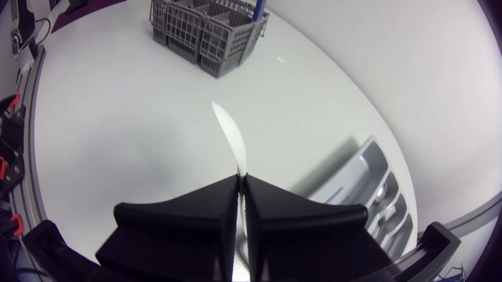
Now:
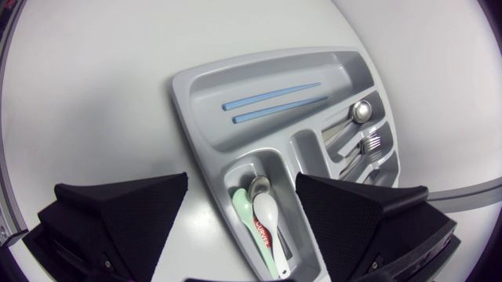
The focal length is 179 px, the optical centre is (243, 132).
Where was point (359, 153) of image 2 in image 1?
[379, 226]
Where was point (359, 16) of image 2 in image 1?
[367, 78]
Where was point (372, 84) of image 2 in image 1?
[387, 166]
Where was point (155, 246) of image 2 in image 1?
on the gripper
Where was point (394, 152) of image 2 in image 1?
[408, 215]
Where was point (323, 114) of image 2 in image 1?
hidden
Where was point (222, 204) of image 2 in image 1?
out of view
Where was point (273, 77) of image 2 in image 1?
hidden
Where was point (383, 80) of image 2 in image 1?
[395, 134]
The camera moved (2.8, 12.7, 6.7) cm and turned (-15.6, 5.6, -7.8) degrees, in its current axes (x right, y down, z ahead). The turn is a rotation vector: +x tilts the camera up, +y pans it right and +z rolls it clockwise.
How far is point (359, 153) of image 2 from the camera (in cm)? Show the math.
Match in image 1: (379, 226)
Lens distortion: too large to triangulate
Depth ≈ 28.4 cm
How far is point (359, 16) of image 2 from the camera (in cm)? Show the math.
Match in image 1: (367, 78)
Lens distortion: too large to triangulate
Depth ≈ 42.0 cm
